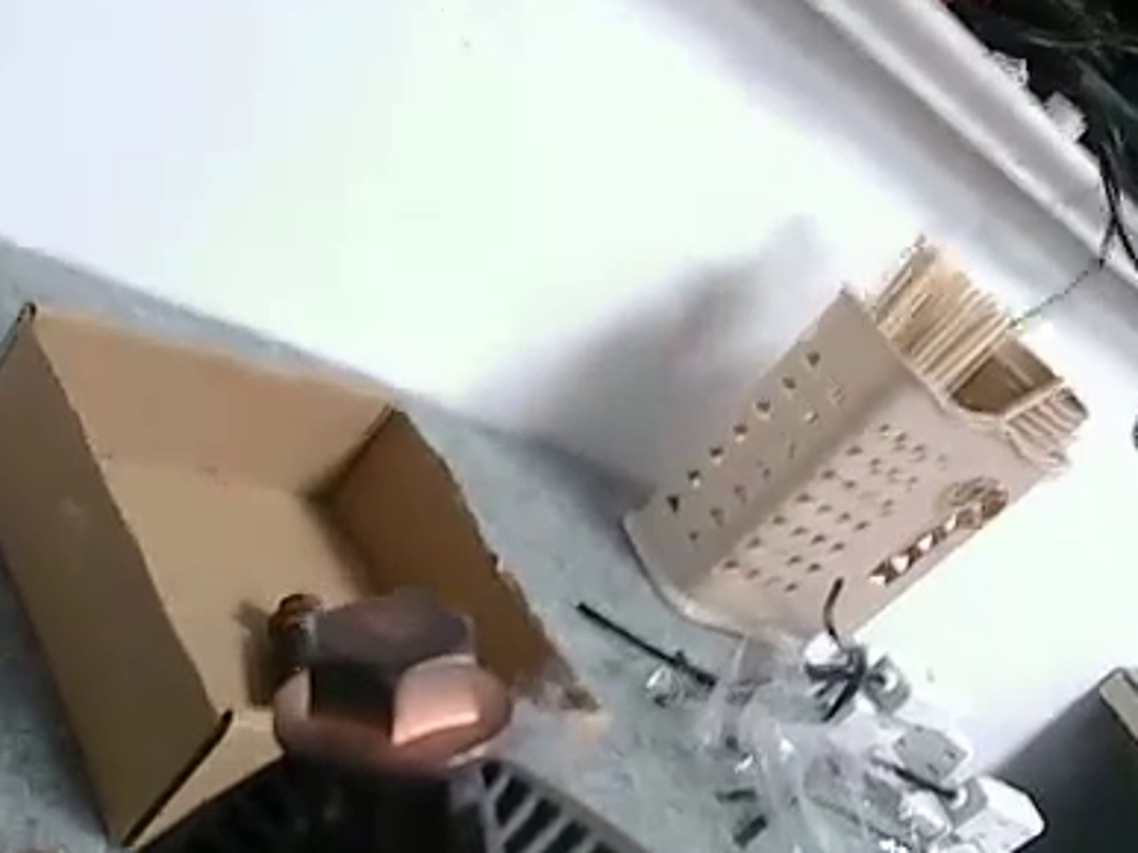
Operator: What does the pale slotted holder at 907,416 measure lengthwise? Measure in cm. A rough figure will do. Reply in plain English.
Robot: Along its longest axis, the pale slotted holder at 907,416 measures 21 centimetres.
